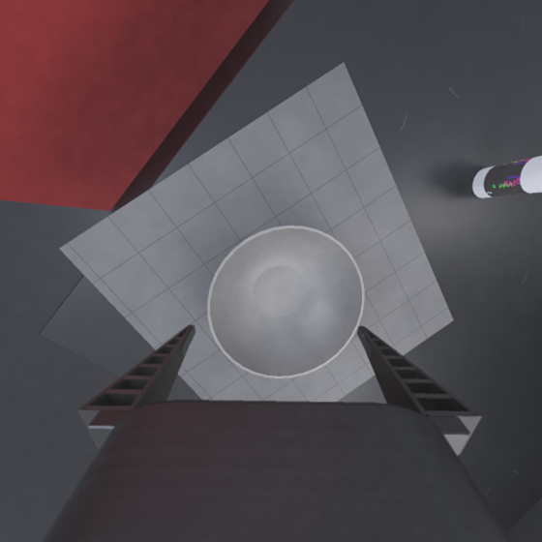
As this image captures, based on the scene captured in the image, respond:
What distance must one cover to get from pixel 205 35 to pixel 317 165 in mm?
722

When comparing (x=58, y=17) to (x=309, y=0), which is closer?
(x=309, y=0)

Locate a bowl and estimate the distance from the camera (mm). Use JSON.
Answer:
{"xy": [286, 302], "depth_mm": 318}

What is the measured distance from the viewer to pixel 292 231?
25.1cm

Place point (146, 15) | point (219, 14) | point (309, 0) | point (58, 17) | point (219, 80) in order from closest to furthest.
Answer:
point (309, 0) < point (58, 17) < point (146, 15) < point (219, 14) < point (219, 80)

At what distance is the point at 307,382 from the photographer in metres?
0.358

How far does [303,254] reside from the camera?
0.295 m

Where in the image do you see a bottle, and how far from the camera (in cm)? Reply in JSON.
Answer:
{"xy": [509, 178], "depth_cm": 28.8}

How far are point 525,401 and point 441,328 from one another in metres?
0.296

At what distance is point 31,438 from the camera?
1019mm

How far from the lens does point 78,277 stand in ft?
2.990

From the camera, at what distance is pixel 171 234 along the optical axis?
0.278 m

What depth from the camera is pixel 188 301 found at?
11.76 inches

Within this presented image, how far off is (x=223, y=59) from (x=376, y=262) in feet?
3.241

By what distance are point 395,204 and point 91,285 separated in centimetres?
42.1

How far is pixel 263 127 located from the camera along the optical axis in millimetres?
270

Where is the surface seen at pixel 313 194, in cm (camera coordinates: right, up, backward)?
(5.6, 10.3, -29.6)

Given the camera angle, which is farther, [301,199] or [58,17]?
[58,17]

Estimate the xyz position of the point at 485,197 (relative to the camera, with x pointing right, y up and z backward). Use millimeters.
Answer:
(331, 113, -341)
